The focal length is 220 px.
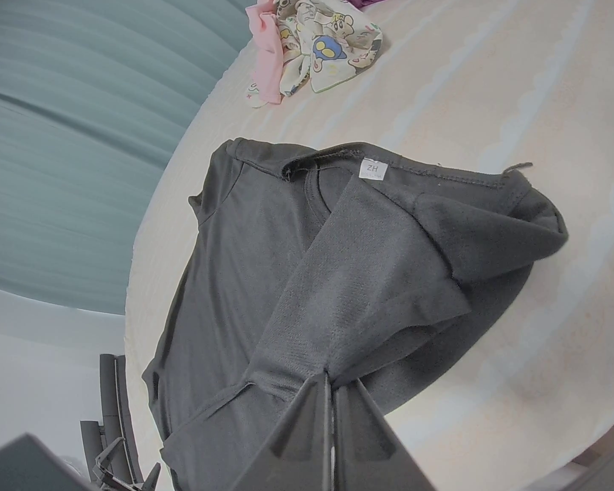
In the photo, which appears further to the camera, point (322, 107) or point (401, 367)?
point (322, 107)

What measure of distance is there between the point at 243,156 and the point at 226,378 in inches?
10.08

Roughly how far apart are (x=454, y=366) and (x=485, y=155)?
12.4 cm

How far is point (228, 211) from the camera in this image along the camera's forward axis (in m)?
0.294

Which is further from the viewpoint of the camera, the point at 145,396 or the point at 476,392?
the point at 145,396

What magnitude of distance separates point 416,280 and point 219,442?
0.262m

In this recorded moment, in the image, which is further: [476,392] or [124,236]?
[124,236]

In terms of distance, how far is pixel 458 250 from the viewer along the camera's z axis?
91mm

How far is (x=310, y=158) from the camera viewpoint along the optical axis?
181mm

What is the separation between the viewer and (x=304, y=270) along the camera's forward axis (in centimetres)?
14.5

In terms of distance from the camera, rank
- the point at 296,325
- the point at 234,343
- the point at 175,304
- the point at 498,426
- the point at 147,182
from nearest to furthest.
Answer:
the point at 498,426
the point at 296,325
the point at 234,343
the point at 175,304
the point at 147,182

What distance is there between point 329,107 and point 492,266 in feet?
0.725

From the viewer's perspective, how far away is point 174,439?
0.243 metres

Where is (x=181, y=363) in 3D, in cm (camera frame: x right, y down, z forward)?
(-19.5, 17.5, 28.6)

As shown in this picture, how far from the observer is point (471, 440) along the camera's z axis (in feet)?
0.216

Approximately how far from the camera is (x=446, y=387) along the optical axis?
0.277 ft

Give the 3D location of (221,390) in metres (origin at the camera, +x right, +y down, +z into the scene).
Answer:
(-0.094, 0.151, 0.199)

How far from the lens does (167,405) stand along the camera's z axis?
0.999ft

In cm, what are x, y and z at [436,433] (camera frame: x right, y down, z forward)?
(6.6, 9.7, 7.8)

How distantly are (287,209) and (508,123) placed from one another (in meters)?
0.184

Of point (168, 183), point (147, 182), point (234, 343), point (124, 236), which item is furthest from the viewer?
point (124, 236)

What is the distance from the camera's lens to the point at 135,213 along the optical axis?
1.491 metres

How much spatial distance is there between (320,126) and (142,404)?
30.27 inches
